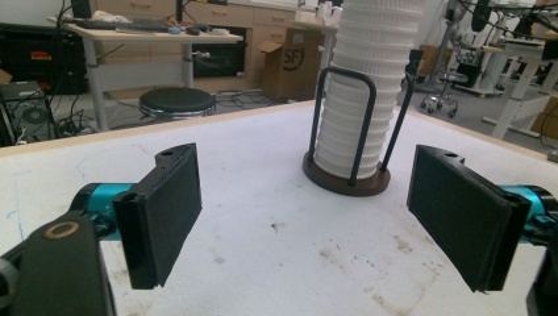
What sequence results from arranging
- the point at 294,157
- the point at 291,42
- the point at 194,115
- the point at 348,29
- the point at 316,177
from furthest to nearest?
the point at 291,42
the point at 194,115
the point at 294,157
the point at 316,177
the point at 348,29

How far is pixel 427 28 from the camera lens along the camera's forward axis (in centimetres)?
391.6

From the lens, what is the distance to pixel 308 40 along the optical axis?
8.306ft

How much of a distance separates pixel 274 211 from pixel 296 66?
2.493 meters

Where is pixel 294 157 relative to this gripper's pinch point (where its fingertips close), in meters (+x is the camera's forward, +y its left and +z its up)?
(0.272, -0.011, 0.006)

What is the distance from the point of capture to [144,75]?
70.21 inches

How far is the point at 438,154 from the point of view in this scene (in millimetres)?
95

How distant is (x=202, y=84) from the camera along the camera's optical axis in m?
2.632

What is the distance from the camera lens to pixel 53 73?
7.180 ft

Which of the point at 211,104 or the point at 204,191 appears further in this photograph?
the point at 211,104

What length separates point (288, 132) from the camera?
1.516ft

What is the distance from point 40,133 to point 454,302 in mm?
1702

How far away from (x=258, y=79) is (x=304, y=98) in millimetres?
543

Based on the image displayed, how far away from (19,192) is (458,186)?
33.8cm

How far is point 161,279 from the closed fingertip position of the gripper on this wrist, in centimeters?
6.2

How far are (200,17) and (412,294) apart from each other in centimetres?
261.3

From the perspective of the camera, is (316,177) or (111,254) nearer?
(111,254)

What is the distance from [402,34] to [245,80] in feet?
9.005

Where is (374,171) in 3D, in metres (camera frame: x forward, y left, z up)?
(0.337, -0.114, -0.018)

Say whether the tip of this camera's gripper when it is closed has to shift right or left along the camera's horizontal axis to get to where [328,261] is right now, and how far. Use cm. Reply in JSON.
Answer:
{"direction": "right", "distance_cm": 2.9}

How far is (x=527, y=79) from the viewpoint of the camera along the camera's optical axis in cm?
208.9

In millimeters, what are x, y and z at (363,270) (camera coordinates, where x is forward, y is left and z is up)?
(223, -67, -89)

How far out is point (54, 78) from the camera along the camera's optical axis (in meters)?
2.206

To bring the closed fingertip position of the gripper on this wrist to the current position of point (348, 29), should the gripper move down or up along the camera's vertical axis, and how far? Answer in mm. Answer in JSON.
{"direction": "up", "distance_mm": 129}

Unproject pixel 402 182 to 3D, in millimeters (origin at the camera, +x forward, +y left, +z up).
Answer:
(356, -155, -32)

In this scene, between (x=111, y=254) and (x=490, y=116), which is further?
(x=490, y=116)

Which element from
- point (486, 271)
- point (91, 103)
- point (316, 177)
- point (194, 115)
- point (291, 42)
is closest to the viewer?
point (486, 271)
